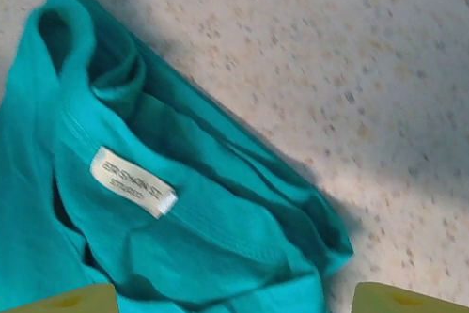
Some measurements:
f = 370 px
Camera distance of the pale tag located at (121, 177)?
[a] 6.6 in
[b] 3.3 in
[a]
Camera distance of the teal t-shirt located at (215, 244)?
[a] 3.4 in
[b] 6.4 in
[b]
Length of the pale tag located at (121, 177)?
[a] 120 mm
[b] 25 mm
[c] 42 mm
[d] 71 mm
[c]
